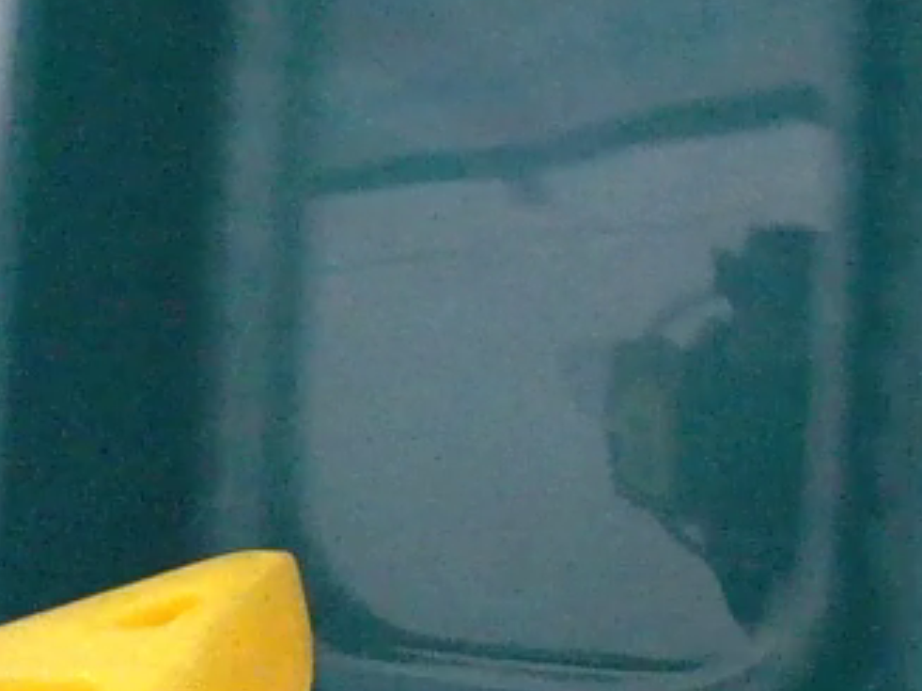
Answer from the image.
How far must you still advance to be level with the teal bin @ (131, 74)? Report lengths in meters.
Around 0.143 meters
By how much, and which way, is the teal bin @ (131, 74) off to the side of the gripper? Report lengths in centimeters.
10.2 centimeters left
